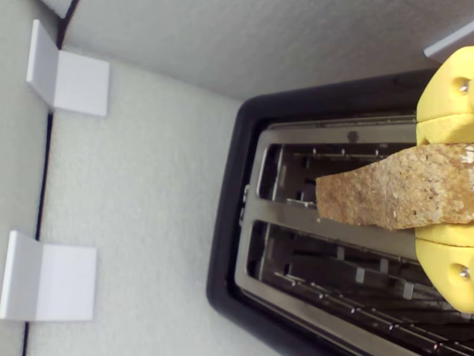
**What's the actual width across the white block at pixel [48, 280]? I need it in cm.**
8.7 centimetres.

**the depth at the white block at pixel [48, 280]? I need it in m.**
0.401 metres.

